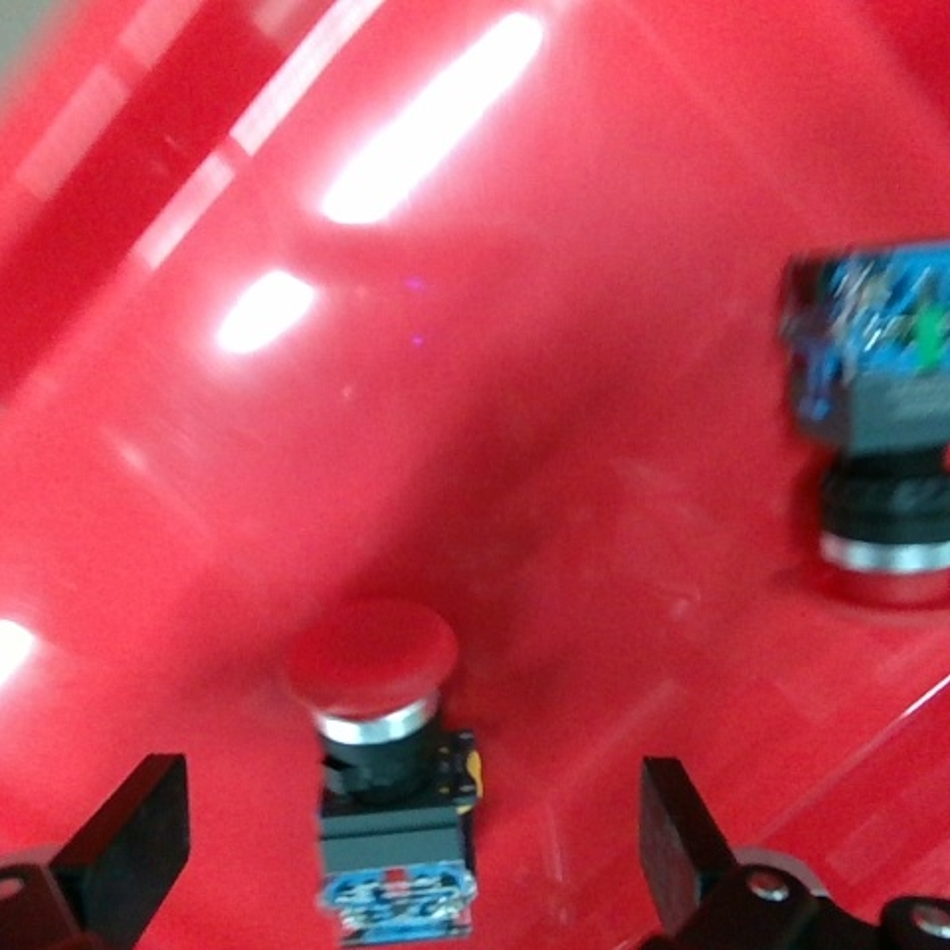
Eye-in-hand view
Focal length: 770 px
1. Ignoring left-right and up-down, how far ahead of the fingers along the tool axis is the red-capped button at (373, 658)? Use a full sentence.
In the pointing direction, the distance still to close between the jaws and the red-capped button at (373, 658) is 11 mm.
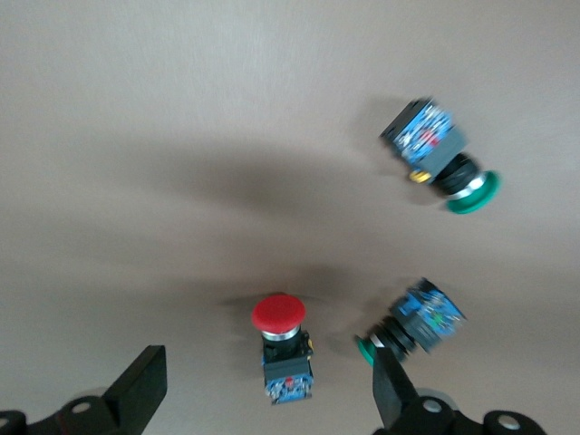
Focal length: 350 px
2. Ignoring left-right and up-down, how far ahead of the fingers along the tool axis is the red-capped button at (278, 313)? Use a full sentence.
In the pointing direction, the distance still to close between the jaws and the red-capped button at (278, 313) is 89 mm.
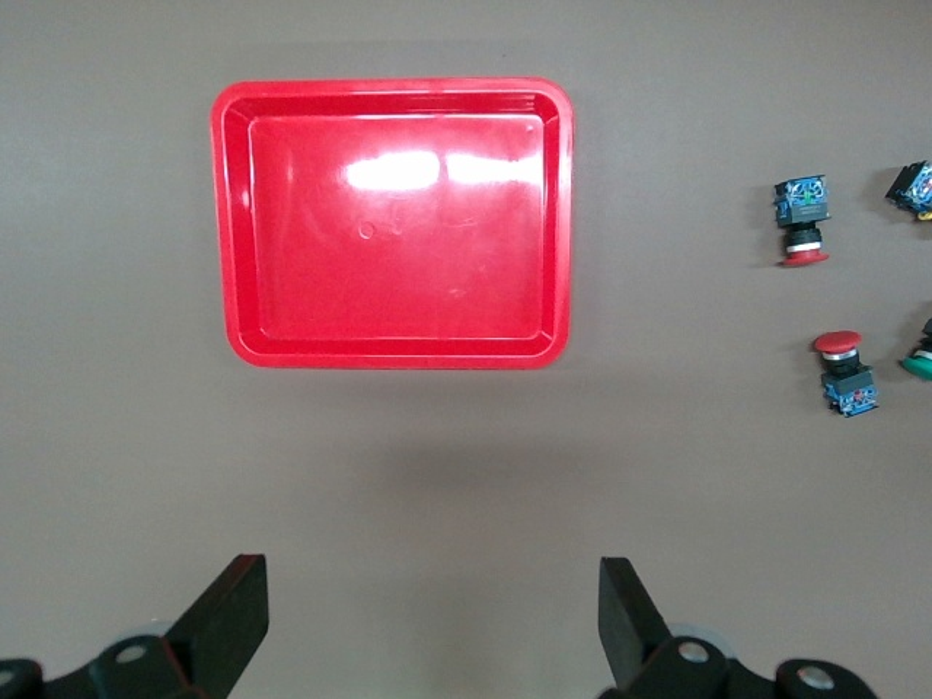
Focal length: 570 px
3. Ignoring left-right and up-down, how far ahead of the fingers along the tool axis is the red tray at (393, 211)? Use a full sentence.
In the pointing direction, the distance still to close between the jaws and the red tray at (393, 211) is 400 mm.
